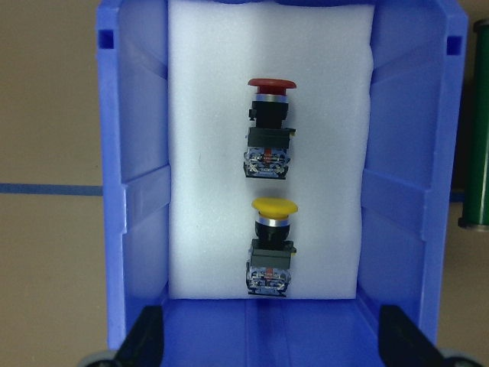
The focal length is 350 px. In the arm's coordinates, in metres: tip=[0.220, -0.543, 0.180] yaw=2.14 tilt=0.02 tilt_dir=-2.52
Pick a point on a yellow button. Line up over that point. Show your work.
Yellow button: pixel (271, 245)
Going straight down, the gripper lands at: (263, 240)
Gap right in the picture ≈ 0.007 m
Gap up in the picture ≈ -0.004 m
Picture right, in the arm's axes = (cos(yaw), sin(yaw)) = (cos(2.14), sin(2.14)) = (-0.539, 0.842)
Picture up, in the arm's axes = (-sin(yaw), cos(yaw)) = (-0.842, -0.539)
Move = gap right * picture right + gap up * picture up = 0.007 * (-0.539, 0.842) + (-0.004) * (-0.842, -0.539) = (0.000, 0.008) m
Goal = tip + move = (0.220, -0.543) + (0.000, 0.008) = (0.220, -0.535) m
Length of the move = sqrt(0.000^2 + 0.008^2) = 0.008 m
Lined up before the move (within 0.02 m)? 0.008 < 0.02, so yes
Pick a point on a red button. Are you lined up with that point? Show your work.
Red button: pixel (267, 126)
Going straight down, the gripper lands at: (263, 240)
Gap right in the picture ≈ 0.005 m
Gap up in the picture ≈ 0.091 m
Picture right, in the arm's axes = (cos(yaw), sin(yaw)) = (cos(2.14), sin(2.14)) = (-0.539, 0.842)
Picture up, in the arm's axes = (-sin(yaw), cos(yaw)) = (-0.842, -0.539)
Move = gap right * picture right + gap up * picture up = 0.005 * (-0.539, 0.842) + 0.091 * (-0.842, -0.539) = (-0.079, -0.045) m
Goal = tip + move = (0.220, -0.543) + (-0.079, -0.045) = (0.141, -0.588) m
Length of the move = sqrt((-0.079)^2 + (-0.045)^2) = 0.091 m
Lined up (within 0.02 m)? 0.091 >= 0.02, so no
